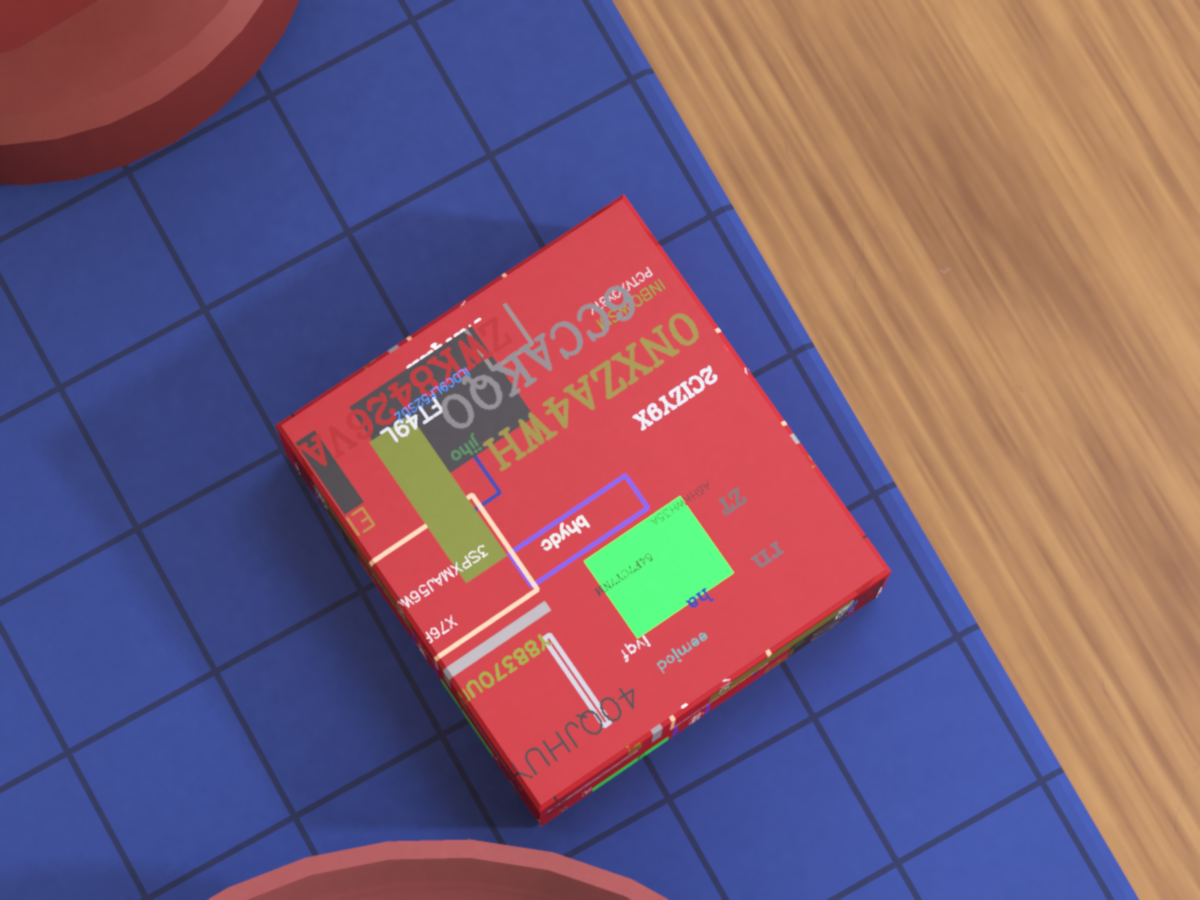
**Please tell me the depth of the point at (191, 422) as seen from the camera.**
about 68 cm

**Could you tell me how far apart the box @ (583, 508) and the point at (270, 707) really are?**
about 7 cm

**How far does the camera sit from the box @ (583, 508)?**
about 65 cm

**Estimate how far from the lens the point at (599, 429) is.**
about 66 cm

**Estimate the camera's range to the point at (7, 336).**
about 69 cm

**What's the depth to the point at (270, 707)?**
about 67 cm

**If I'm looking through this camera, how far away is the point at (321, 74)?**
about 70 cm

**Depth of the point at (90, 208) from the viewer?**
about 69 cm

